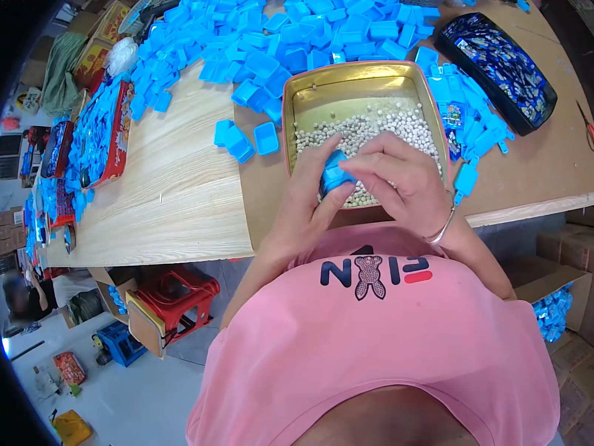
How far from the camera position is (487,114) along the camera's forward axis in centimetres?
27.7

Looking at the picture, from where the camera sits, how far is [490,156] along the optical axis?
30.6 centimetres

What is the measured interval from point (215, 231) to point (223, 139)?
19.4 cm

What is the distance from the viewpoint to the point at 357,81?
35.9 centimetres

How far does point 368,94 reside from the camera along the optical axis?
356 millimetres

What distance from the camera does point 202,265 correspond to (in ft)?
4.74

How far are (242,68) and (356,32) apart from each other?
229 mm

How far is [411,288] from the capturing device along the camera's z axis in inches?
7.67

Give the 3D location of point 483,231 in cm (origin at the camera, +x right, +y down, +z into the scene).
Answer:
(100.8, 4.4, 93.9)

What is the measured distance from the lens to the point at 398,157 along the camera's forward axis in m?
0.18

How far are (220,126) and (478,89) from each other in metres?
0.52

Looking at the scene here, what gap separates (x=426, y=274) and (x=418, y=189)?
0.09 m

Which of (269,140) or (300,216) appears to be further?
(269,140)

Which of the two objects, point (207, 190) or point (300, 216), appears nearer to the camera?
point (300, 216)

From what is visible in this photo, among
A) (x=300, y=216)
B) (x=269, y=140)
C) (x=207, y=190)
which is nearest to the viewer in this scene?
(x=300, y=216)

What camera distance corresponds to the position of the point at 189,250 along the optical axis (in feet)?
1.67

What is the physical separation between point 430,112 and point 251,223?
1.276 feet

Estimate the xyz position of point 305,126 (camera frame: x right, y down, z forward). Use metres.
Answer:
(0.011, -0.175, 0.389)

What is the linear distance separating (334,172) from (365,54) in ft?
0.92

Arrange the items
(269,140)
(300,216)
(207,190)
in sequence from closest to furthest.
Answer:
(300,216) < (269,140) < (207,190)

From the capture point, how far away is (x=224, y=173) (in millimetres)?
463

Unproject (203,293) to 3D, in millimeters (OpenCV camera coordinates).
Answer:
(-537, 386, 1166)
